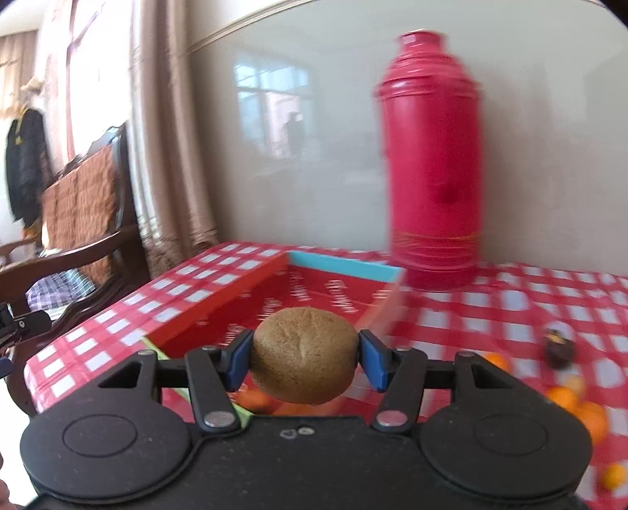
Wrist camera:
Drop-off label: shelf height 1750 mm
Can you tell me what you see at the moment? My black gripper is holding a round brown object over a table with a red and white checked cloth, where there is an open box, some orange fruit and a tall pinkish-red flask, with a wooden chair and curtains off to the left.
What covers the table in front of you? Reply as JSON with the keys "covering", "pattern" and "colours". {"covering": "tablecloth", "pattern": "checked", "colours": ["red", "white"]}
Quick one: depth of the point at column 303, row 355, in cm? A rough figure will do. 11 centimetres.
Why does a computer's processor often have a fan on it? The fan helps carry heat away so that the processor doesn't get too hot.
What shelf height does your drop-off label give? 1750 mm
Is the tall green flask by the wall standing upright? It's upright, but it's pinkish red, not green.
How far off is the point at column 537, row 281 from whoever took this picture, in cm? A rough figure will do. 35 centimetres.
